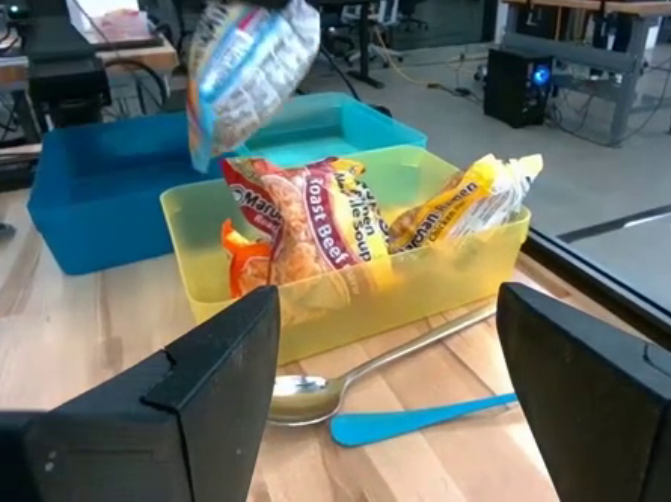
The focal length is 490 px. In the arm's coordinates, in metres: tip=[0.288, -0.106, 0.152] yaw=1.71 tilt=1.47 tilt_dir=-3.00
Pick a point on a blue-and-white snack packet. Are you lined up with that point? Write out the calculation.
Blue-and-white snack packet: pixel (251, 50)
Spot straight below the gripper: below the image
Gap right in the image ≈ -0.073 m
Gap up in the image ≈ 0.235 m
Image right, in the arm's axes = (cos(yaw), sin(yaw)) = (cos(1.71), sin(1.71)) = (-0.139, 0.990)
Image up, in the arm's axes = (-sin(yaw), cos(yaw)) = (-0.990, -0.139)
Move = gap right · image right + gap up · image up = -0.073 · (-0.139, 0.990) + 0.235 · (-0.990, -0.139) = (-0.223, -0.105) m
Target = tip + move = (0.288, -0.106) + (-0.223, -0.105) = (0.065, -0.211) m
Length of the move = √((-0.223)² + (-0.105)²) = 0.246 m
Lined up (within 0.02 m)? 0.246 ≥ 0.02, so no
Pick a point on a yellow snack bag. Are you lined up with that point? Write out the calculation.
Yellow snack bag: pixel (460, 199)
Spot straight below the gripper: below the image
Gap right in the image ≈ 0.058 m
Gap up in the image ≈ 0.222 m
Image right, in the arm's axes = (cos(yaw), sin(yaw)) = (cos(1.71), sin(1.71)) = (-0.139, 0.990)
Image up, in the arm's axes = (-sin(yaw), cos(yaw)) = (-0.990, -0.139)
Move = gap right · image right + gap up · image up = 0.058 · (-0.139, 0.990) + 0.222 · (-0.990, -0.139) = (-0.228, 0.027) m
Target = tip + move = (0.288, -0.106) + (-0.228, 0.027) = (0.060, -0.079) m
Length of the move = √((-0.228)² + 0.027²) = 0.230 m
Lined up (within 0.02 m)? 0.230 ≥ 0.02, so no
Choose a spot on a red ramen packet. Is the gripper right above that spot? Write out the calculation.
Red ramen packet: pixel (311, 223)
Spot straight below the gripper: below the image
Gap right in the image ≈ -0.041 m
Gap up in the image ≈ 0.184 m
Image right, in the arm's axes = (cos(yaw), sin(yaw)) = (cos(1.71), sin(1.71)) = (-0.139, 0.990)
Image up, in the arm's axes = (-sin(yaw), cos(yaw)) = (-0.990, -0.139)
Move = gap right · image right + gap up · image up = -0.041 · (-0.139, 0.990) + 0.184 · (-0.990, -0.139) = (-0.176, -0.066) m
Target = tip + move = (0.288, -0.106) + (-0.176, -0.066) = (0.112, -0.172) m
Length of the move = √((-0.176)² + (-0.066)²) = 0.188 m
Lined up (within 0.02 m)? 0.188 ≥ 0.02, so no
